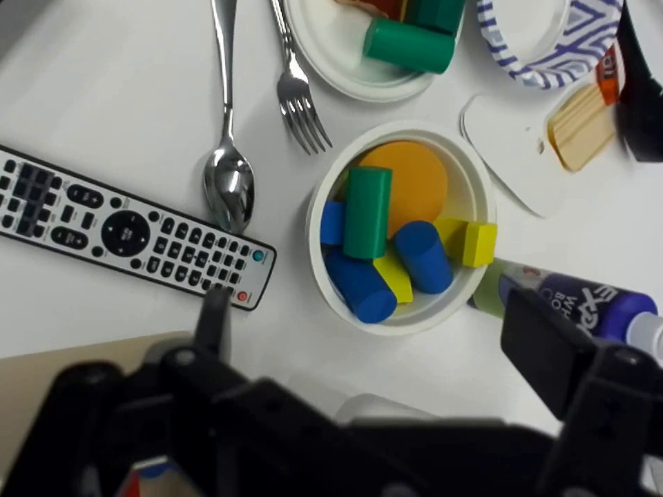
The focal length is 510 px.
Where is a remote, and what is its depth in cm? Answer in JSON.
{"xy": [111, 224], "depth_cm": 32.5}
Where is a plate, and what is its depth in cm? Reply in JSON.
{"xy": [331, 65], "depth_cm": 36.7}
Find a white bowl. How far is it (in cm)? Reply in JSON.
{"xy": [477, 186], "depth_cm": 37.6}
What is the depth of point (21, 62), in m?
0.311
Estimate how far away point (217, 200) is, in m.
0.342
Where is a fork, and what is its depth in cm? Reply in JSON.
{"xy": [296, 89], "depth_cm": 36.7}
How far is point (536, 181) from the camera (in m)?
0.462
